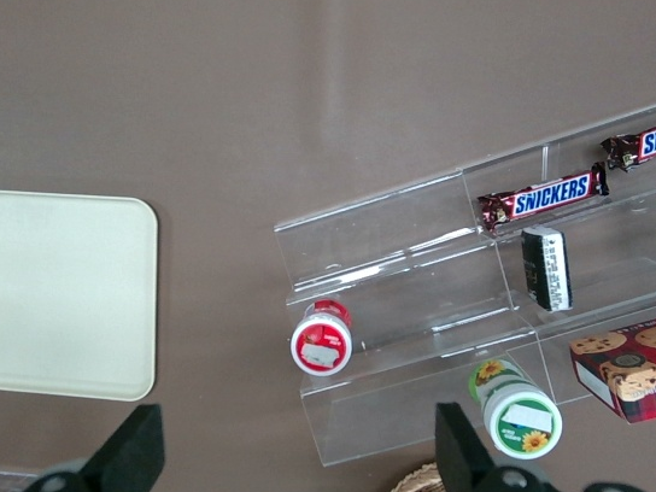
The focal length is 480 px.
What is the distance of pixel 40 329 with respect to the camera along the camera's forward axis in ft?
2.057

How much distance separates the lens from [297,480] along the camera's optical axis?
0.620 meters

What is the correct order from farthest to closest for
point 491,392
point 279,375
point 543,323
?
point 279,375
point 543,323
point 491,392

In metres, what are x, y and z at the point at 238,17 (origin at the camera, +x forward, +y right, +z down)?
(0.561, -0.105, -0.267)

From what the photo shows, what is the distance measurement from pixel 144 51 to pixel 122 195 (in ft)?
0.577

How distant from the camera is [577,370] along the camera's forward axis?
416 millimetres

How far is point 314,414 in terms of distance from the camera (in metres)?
0.544

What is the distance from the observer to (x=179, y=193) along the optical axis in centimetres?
59.1

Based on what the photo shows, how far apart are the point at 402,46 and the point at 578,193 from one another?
25.4cm

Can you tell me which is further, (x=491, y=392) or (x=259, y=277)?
(x=259, y=277)

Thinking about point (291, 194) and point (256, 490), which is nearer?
point (291, 194)

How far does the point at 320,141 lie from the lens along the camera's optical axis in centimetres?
56.9

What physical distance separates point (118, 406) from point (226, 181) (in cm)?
32.6

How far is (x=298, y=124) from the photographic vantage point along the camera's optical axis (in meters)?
0.569

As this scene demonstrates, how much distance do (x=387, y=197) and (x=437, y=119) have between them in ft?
0.350

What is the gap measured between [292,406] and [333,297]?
0.512ft

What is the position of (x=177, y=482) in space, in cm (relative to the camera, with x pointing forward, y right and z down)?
(63.6, -19.7, 31.2)

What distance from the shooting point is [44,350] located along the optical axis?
0.630m

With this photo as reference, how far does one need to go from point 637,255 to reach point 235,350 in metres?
0.494

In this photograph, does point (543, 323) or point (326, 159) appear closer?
point (543, 323)

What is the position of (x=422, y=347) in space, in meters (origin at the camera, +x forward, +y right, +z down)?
(0.572, 0.113, 0.122)

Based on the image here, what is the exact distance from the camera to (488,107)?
55.1 centimetres

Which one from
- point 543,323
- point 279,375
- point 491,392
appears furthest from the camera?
point 279,375
